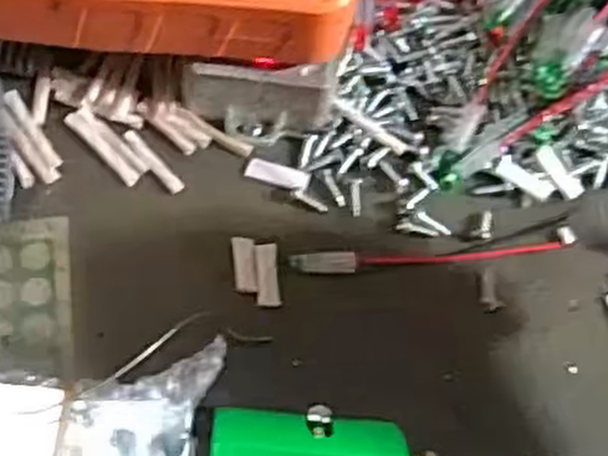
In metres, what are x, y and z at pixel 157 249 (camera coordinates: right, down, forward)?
(-0.050, 0.007, 0.287)

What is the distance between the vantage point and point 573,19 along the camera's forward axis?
0.321 meters

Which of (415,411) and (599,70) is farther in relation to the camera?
(599,70)

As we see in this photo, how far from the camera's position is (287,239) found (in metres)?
0.294

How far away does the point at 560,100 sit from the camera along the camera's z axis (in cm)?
32.3

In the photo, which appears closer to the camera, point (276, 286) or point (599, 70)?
point (276, 286)

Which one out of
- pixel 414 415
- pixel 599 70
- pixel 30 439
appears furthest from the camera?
pixel 599 70

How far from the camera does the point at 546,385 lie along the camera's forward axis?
11.65 inches

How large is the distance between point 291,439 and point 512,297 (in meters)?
0.113

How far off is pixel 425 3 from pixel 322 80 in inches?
2.57

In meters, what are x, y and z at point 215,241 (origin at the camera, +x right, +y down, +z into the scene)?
(-0.031, 0.005, 0.291)

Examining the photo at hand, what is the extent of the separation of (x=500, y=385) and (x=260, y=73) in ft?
0.428

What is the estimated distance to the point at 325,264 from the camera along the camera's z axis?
0.963 ft

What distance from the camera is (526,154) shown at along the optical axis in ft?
1.055

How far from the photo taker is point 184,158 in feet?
0.992

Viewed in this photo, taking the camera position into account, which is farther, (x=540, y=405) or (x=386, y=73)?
(x=386, y=73)

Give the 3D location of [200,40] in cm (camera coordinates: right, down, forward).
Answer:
(-3.3, -6.0, 26.6)

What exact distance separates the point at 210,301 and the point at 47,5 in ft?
0.359

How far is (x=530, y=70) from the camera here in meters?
0.324

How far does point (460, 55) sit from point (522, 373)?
11.8 centimetres

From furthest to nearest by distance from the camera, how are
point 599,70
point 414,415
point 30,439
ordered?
1. point 599,70
2. point 414,415
3. point 30,439

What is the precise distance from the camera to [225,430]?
223 mm

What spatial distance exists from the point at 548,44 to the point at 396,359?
0.129 meters
